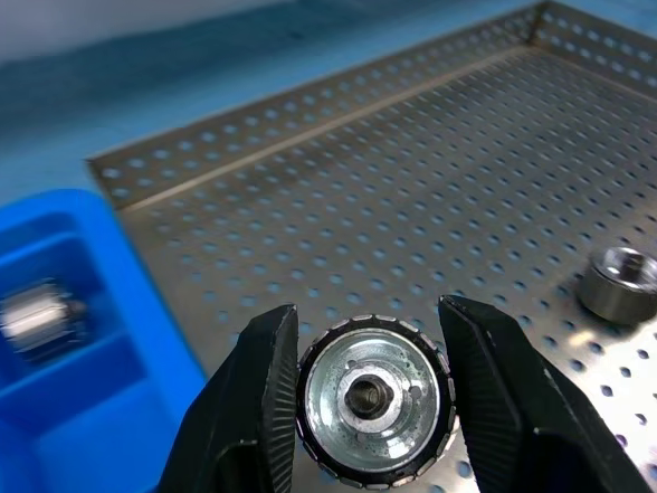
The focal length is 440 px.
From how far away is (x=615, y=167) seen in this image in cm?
30.9

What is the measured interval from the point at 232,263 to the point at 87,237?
8.4cm

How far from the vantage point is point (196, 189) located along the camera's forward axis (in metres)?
0.284

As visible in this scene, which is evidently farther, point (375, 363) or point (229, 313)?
point (229, 313)

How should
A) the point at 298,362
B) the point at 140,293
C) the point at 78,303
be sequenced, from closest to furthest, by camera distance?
the point at 298,362, the point at 140,293, the point at 78,303

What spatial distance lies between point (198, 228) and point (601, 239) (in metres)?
0.241

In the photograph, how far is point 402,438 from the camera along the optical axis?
0.092m

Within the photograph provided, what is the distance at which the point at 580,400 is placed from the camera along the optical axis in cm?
6.6

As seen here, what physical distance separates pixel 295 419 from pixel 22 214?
0.525 feet

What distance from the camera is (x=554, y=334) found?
0.218 metres

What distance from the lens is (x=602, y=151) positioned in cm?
32.0

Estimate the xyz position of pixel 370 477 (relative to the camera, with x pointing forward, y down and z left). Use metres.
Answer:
(0.090, 0.048, -0.009)

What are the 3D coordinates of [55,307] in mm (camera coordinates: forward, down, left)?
(183, 26, 115)

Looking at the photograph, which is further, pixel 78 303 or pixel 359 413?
pixel 78 303

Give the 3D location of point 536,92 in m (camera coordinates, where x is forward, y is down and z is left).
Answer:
(0.370, -0.130, -0.175)

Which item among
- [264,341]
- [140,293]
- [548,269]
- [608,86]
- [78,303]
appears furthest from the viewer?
[608,86]

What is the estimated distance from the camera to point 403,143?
0.322 m

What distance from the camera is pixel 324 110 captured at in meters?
0.322

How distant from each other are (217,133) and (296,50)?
0.547 ft

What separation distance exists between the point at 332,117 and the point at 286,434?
280 mm

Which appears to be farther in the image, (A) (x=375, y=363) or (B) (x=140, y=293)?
(B) (x=140, y=293)

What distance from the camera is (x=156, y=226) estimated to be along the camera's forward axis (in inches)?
10.32

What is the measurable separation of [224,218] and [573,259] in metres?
0.206
